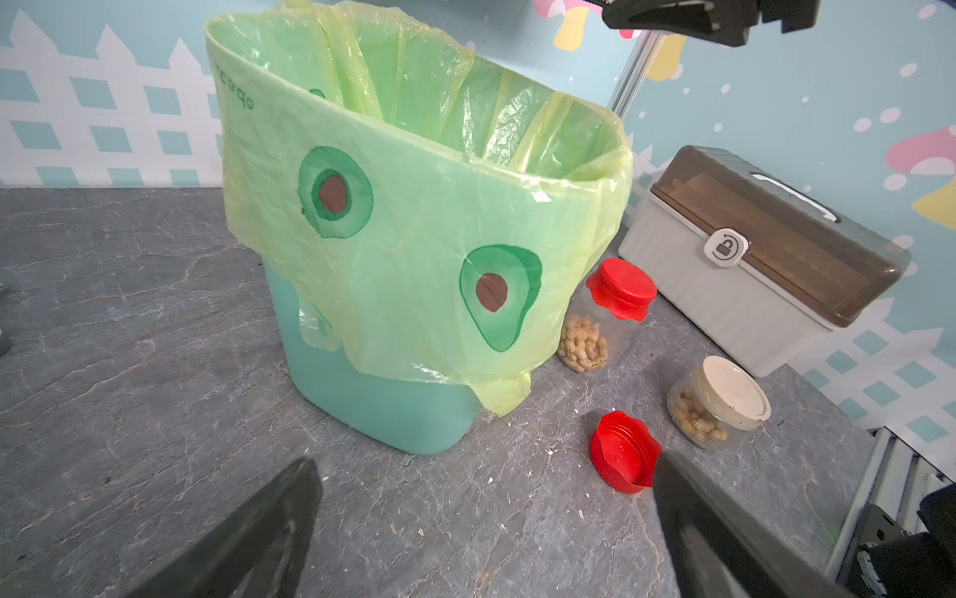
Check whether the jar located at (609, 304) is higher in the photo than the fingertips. yes
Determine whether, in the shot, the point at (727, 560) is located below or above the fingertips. below
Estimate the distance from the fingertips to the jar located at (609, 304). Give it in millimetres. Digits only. 296
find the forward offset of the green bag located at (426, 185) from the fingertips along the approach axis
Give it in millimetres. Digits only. 66
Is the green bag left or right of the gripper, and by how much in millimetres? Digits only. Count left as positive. 21
